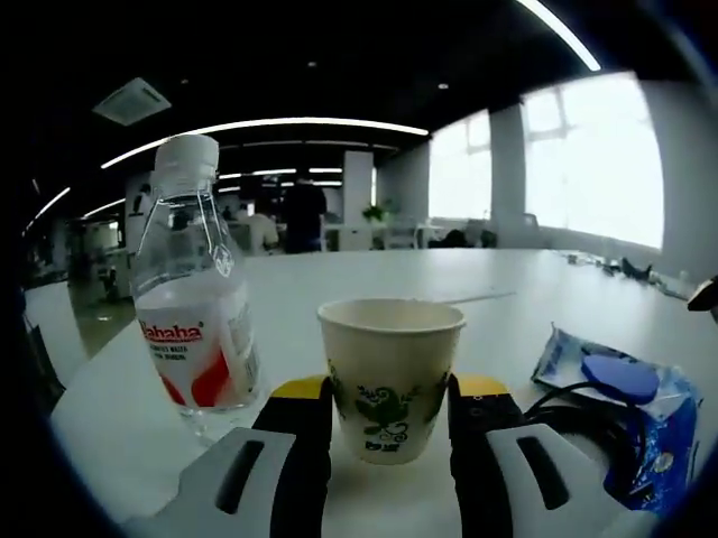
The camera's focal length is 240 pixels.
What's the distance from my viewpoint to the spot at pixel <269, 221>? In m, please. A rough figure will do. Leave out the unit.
2.23
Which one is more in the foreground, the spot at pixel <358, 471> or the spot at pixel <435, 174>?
spot at pixel <358, 471>
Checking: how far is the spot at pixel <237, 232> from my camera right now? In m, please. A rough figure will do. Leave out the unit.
2.02
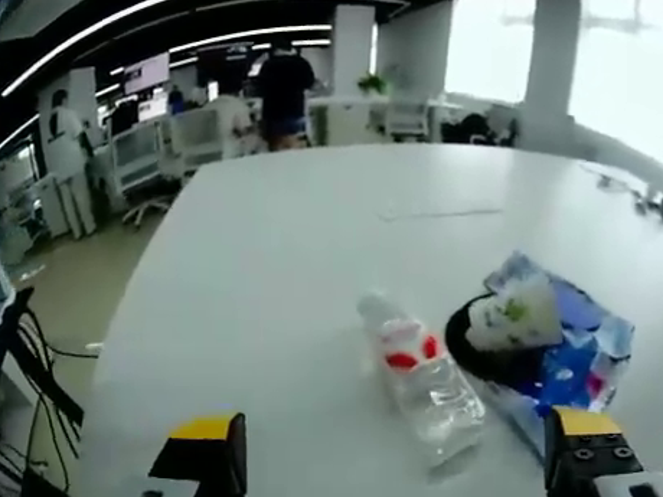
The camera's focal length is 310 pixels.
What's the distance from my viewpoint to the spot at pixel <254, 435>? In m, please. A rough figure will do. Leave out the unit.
0.22
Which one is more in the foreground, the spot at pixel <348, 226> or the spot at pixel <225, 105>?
spot at pixel <348, 226>
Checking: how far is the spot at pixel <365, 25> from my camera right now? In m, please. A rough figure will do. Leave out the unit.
4.56
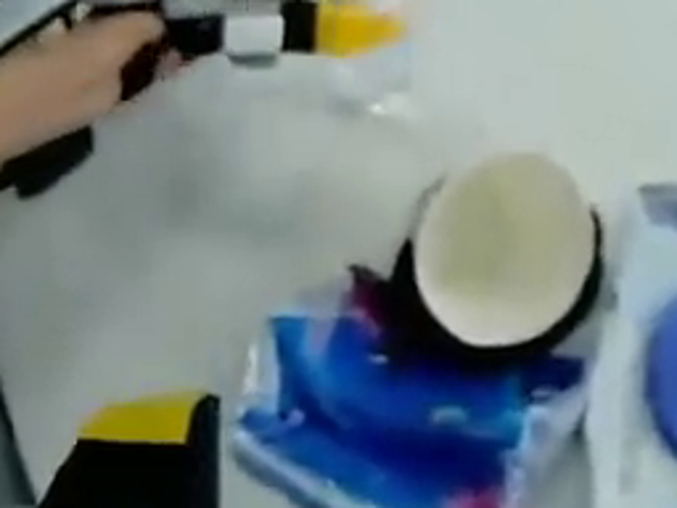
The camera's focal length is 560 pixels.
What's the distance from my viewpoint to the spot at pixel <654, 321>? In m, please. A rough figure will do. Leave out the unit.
0.21
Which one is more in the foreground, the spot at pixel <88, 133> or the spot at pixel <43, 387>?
spot at pixel <43, 387>
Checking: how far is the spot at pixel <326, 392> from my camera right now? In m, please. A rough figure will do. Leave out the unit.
0.23
